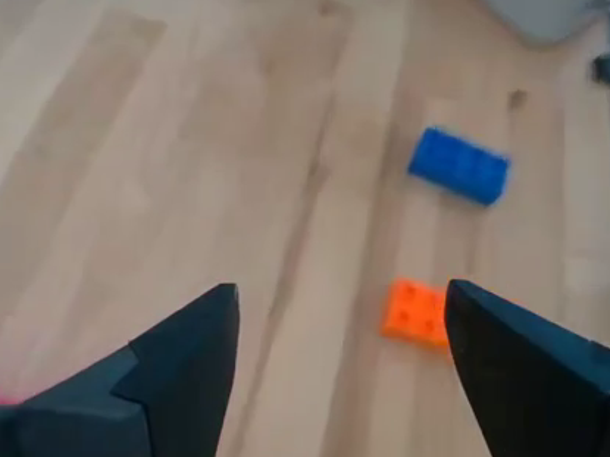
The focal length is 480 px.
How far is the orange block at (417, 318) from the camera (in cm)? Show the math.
Real size ≈ 3.6 cm
Opposite edges: (412, 343), (424, 284)
Size in the image = √((424 − 412)² + (343 − 284)²) = 60 px
Depth = focal length × real size ÷ size in the image = 480 × 3.6 ÷ 60 = 28.8 cm
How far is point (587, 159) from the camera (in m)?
0.374
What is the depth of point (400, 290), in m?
0.283
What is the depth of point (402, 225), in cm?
32.5
